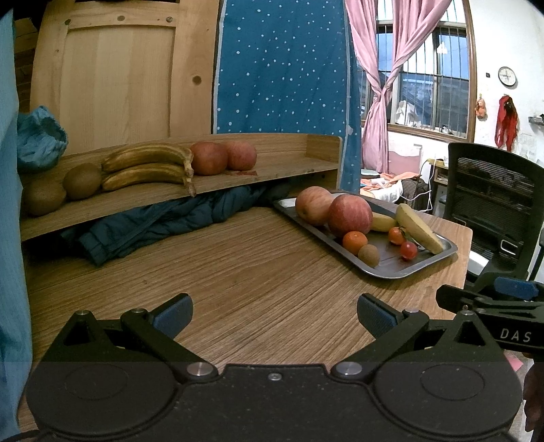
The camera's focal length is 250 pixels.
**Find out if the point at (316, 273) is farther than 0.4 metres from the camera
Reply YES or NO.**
NO.

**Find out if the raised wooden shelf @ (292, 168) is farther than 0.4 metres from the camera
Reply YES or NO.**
YES.

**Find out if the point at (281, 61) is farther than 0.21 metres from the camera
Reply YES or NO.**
YES.

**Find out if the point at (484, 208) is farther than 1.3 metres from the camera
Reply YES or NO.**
NO.

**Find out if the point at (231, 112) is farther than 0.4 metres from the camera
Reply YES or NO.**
YES.

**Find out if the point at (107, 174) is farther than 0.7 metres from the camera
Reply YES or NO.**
NO.

